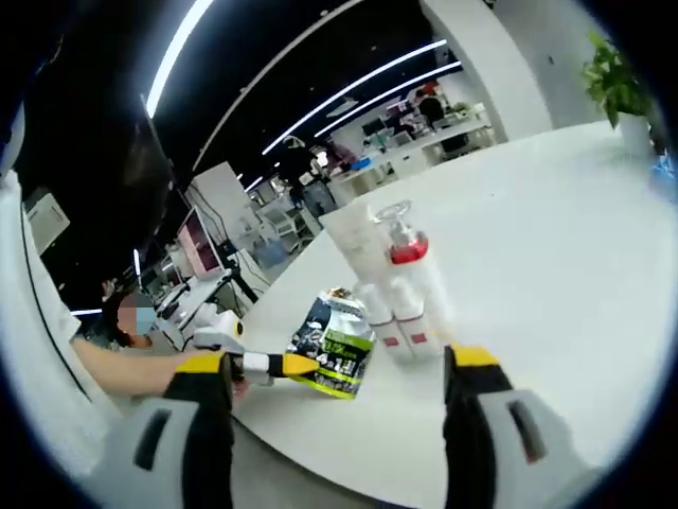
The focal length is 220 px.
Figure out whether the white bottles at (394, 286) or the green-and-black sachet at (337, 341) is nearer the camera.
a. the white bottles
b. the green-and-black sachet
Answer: a
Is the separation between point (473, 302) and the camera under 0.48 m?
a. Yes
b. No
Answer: a
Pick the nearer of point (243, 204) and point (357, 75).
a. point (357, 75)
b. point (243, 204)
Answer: a
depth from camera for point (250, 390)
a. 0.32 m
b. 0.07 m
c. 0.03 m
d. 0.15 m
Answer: a
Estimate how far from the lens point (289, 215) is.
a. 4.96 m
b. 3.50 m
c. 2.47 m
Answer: b
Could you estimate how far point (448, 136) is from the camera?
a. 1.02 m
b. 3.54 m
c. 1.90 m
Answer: c
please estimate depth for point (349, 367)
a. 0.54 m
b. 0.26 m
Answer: b
